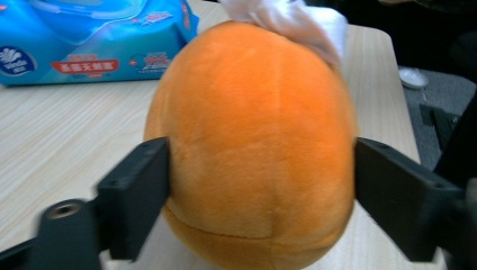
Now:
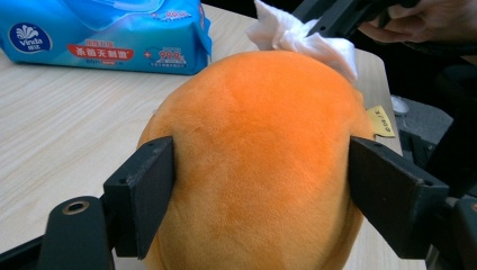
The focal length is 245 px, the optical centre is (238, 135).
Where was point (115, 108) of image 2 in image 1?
[105, 122]
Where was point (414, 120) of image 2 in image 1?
[435, 92]
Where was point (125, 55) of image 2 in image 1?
[110, 66]
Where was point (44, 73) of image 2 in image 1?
[34, 94]
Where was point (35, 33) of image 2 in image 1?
[17, 55]
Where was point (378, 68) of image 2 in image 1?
[385, 45]
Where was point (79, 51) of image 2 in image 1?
[64, 67]
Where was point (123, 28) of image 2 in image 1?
[103, 39]
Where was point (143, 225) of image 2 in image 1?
on the gripper
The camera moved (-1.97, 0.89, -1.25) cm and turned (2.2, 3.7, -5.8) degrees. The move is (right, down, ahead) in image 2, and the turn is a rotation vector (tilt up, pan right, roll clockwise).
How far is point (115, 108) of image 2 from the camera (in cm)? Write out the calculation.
Same point in image 1: (105, 122)
Lens distortion: small
Without the rotation = (105, 122) rotated by (-2.2, -3.7, 5.8) degrees = (86, 116)
Parallax in x = 86 − 115 = -29 px
Pixels from centre = 86 − 238 = -152 px
Depth = (focal length × move right − pixels from centre × move ahead) ÷ parallax = (245 × (-1.97) − (-152) × (-1.25)) ÷ (-29) = (-482.65 − 190) ÷ (-29) = -672.65 ÷ (-29) = 23.2 cm
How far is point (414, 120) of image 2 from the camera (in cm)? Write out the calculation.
Same point in image 1: (435, 92)
Lens distortion: small
Without the rotation = (435, 92) rotated by (-2.2, -3.7, 5.8) degrees = (412, 122)
Parallax in x = 412 − 414 = -2 px, too small to triangulate
Depth ≈ 153.1 cm
